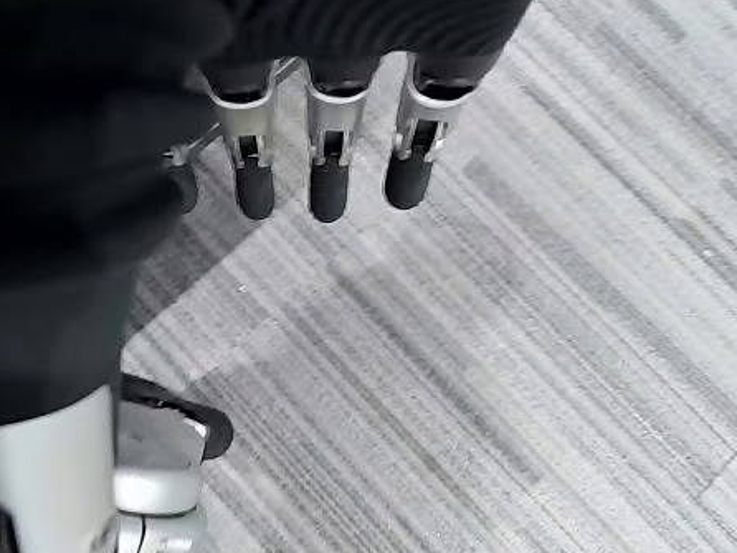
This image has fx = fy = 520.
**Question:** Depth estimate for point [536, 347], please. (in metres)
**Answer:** 0.593 metres

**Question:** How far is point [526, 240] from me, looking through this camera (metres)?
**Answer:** 0.624 metres

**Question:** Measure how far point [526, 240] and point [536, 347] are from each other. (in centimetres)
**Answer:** 12.1 centimetres

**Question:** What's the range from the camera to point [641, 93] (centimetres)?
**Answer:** 68.9 centimetres

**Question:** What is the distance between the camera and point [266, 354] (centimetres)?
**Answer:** 55.2 centimetres

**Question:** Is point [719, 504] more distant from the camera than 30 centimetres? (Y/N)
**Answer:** Y

